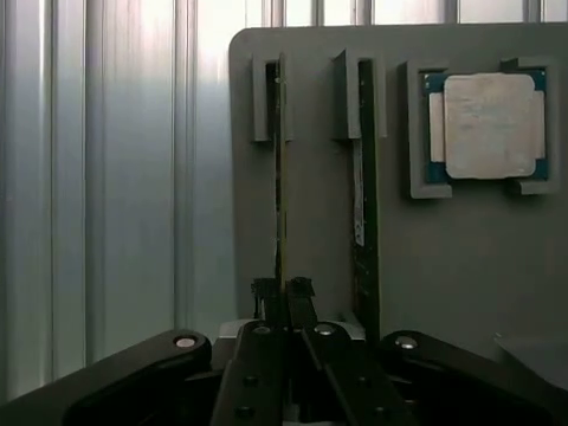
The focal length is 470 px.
width of the square silver processor chip at x=488, y=124 (centimeters):
3.8
the flat grey plastic holder tray at x=464, y=260 observed depth (centimeters):
20.4
dist the flat grey plastic holder tray at x=464, y=260 to the ribbed shiny aluminium slat table at x=108, y=154 (centimeters):
16.4
the ribbed shiny aluminium slat table at x=108, y=154 depth estimate (centimeters):
20.7
